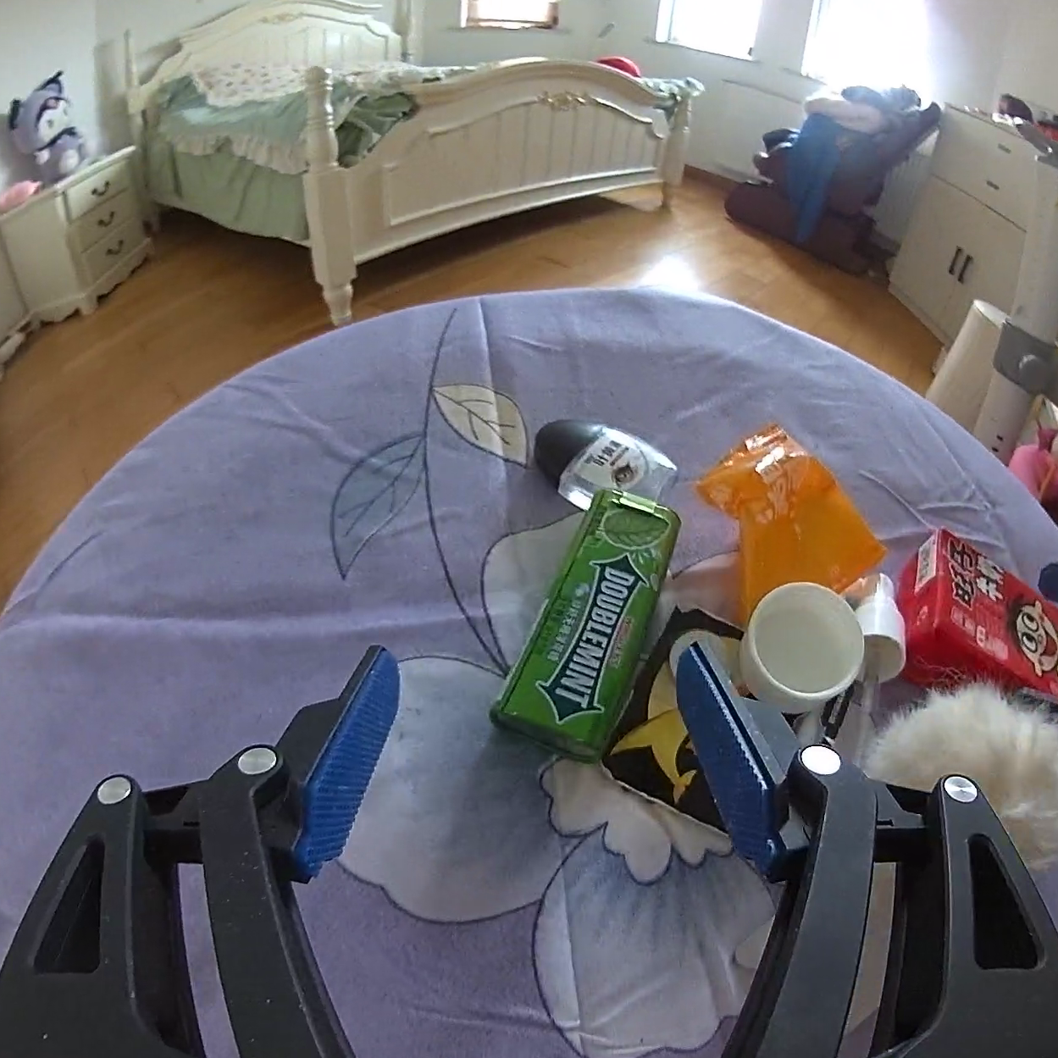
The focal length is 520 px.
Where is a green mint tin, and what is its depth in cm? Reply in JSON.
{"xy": [587, 626], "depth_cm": 14.1}
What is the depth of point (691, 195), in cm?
232.2
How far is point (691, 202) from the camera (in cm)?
221.4
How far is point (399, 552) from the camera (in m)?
0.166
